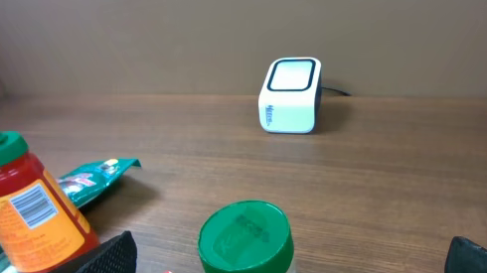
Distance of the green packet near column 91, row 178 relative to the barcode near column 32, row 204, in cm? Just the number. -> 14.4
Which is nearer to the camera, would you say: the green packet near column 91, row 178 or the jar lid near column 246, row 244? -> jar lid
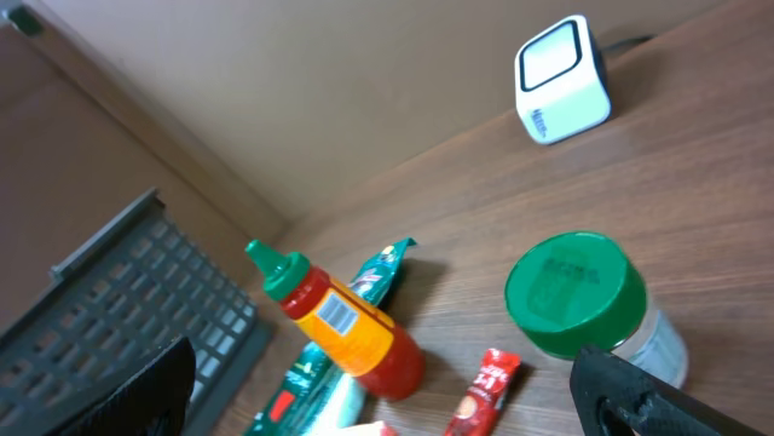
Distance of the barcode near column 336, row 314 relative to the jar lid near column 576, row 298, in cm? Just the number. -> 17.5
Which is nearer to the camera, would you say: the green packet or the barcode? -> barcode
